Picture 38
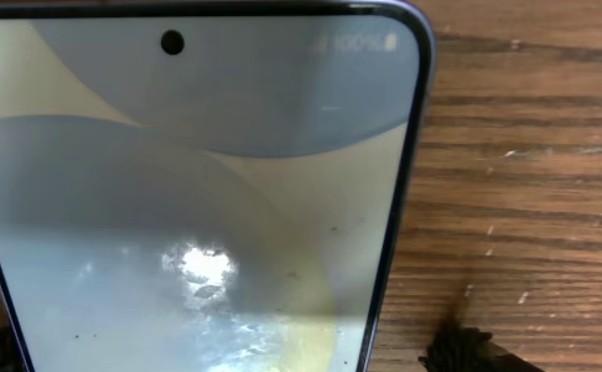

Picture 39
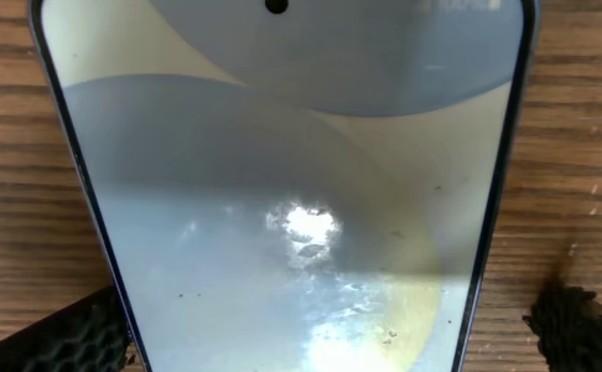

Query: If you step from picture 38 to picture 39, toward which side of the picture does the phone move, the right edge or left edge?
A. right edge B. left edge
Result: A
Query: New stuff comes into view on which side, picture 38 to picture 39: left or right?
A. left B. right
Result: A
